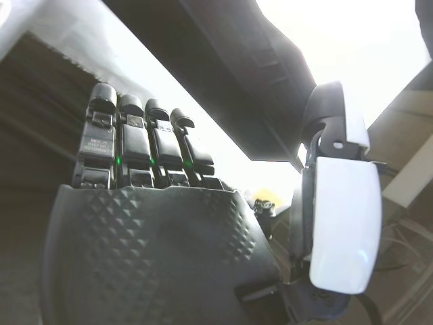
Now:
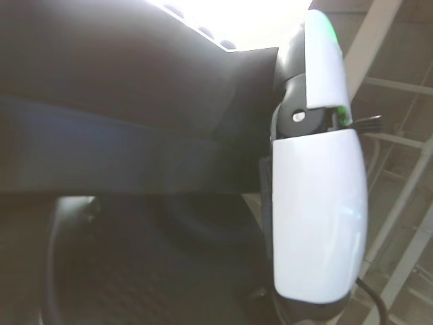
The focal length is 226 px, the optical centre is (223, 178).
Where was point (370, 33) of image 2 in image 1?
out of view
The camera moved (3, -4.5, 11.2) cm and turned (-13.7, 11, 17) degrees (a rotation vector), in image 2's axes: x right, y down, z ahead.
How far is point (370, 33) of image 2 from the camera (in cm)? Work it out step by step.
Same point in image 1: out of view, so can't triangulate
Depth by eye ≈ 171.5 cm
